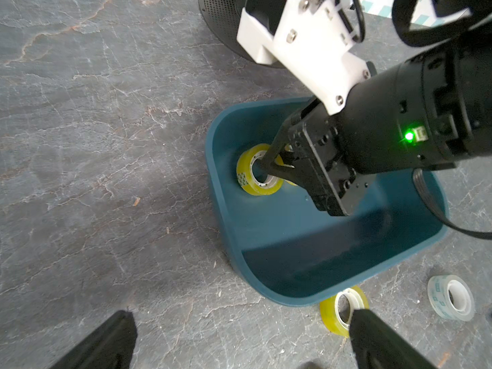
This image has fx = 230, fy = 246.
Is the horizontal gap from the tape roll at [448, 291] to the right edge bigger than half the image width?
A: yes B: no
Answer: B
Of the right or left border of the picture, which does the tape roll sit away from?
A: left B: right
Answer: A
